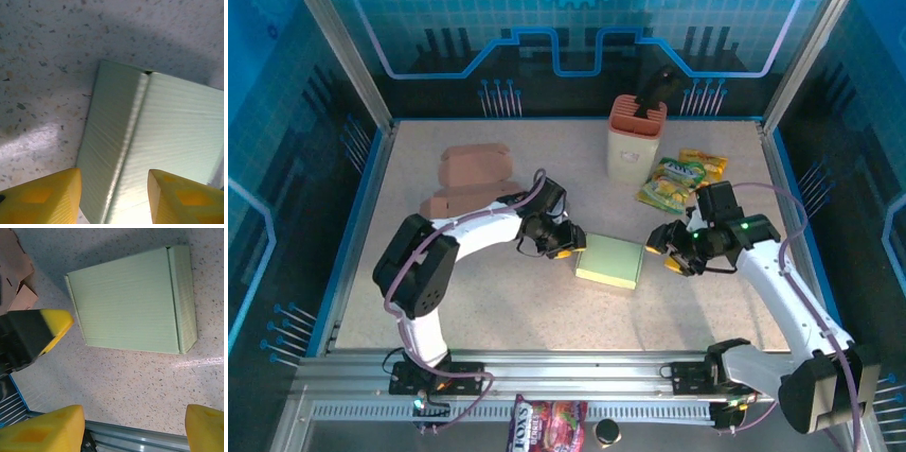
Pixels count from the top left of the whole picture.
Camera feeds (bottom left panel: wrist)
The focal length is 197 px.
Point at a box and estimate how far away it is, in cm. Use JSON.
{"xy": [131, 302], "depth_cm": 20.5}
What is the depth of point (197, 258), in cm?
19.3
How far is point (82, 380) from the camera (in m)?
0.407
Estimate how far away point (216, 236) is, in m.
0.176
